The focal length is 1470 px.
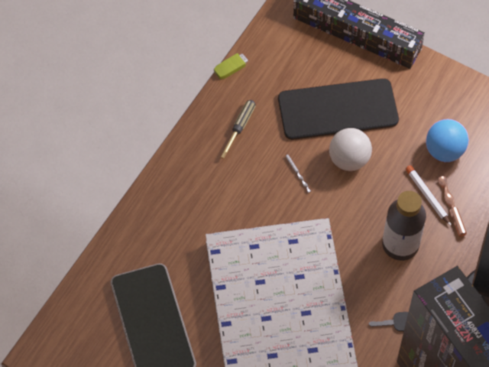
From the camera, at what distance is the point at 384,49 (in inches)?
80.56

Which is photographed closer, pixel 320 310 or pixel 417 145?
pixel 320 310

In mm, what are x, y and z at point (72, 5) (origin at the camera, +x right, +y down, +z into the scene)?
(-360, -373, 3080)

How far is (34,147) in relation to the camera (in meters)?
2.915

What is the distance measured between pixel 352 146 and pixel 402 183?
0.092 meters

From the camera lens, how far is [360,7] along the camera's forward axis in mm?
2054

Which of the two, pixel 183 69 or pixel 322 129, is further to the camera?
pixel 183 69

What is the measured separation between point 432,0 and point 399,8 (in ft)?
0.236

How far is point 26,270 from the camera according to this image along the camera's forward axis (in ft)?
9.142

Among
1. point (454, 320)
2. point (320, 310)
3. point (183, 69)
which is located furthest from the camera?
point (183, 69)

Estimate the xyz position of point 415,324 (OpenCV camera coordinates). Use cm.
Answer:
(19.9, 16.4, 170.8)

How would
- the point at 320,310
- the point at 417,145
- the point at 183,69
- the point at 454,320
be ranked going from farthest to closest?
the point at 183,69 > the point at 417,145 > the point at 320,310 > the point at 454,320

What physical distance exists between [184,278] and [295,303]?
0.495 ft

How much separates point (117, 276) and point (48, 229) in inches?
37.70

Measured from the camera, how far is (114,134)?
2929 millimetres

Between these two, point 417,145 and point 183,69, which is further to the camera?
point 183,69

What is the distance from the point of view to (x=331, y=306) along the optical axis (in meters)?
1.859

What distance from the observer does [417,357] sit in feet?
5.774

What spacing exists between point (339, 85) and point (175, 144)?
0.243 meters

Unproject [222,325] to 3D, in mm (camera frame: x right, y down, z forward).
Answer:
(-27, 179, 1847)

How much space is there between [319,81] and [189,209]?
0.882 ft

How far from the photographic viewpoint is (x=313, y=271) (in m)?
1.883

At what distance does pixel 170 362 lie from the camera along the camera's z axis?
6.029 ft
